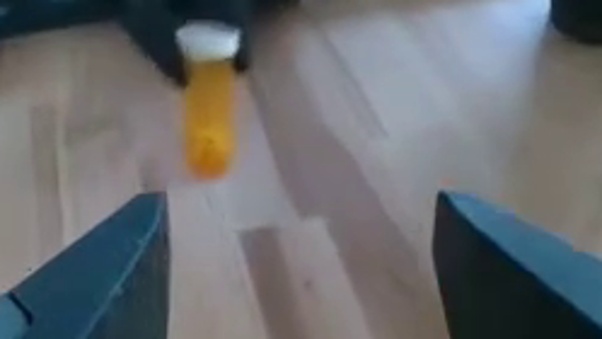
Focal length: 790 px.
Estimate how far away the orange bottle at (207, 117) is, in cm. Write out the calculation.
Physical size ≈ 6.5 cm
Edges: (207, 23), (207, 177)
Size in pixels = 177 − 23 = 154 px
Distance = focal length × physical size / size in pixels = 790 × 6.5 / 154 = 33.3 cm
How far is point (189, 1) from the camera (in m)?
0.348
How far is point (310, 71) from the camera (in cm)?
50.9
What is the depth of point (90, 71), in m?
0.522
